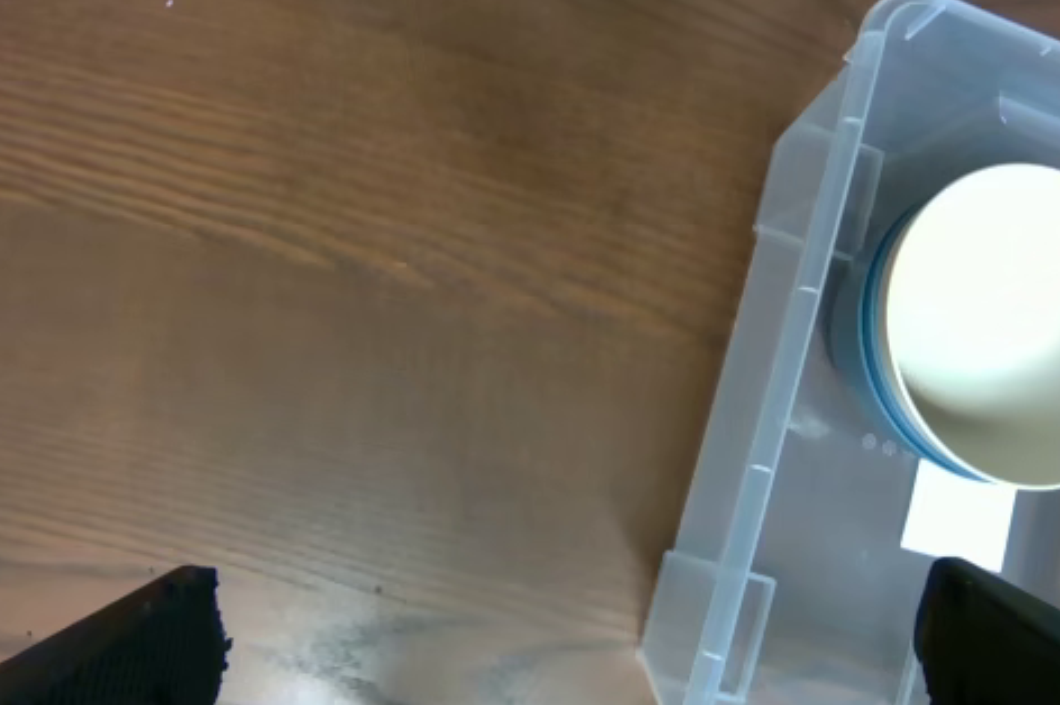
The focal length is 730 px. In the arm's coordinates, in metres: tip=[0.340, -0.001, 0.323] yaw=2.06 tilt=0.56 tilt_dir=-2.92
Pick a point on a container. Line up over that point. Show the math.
Container: at (778, 654)
Where the gripper would land: (455, 445)
Offset right in the picture ≈ 0.200 m
Offset up in the picture ≈ -0.128 m
Picture right, in the arm's axes = (cos(yaw), sin(yaw)) = (cos(2.06), sin(2.06)) = (-0.470, 0.883)
Picture up, in the arm's axes = (-sin(yaw), cos(yaw)) = (-0.883, -0.470)
Move = offset right × picture right + offset up × picture up = 0.200 × (-0.470, 0.883) + (-0.128) × (-0.883, -0.470) = (0.019, 0.237) m
Target = tip + move = (0.340, -0.001) + (0.019, 0.237) = (0.359, 0.236) m
Distance to move = √(0.019² + 0.237²) = 0.238 m
Lined up before moving (within 0.02 m)? 0.238 ≥ 0.02, so no
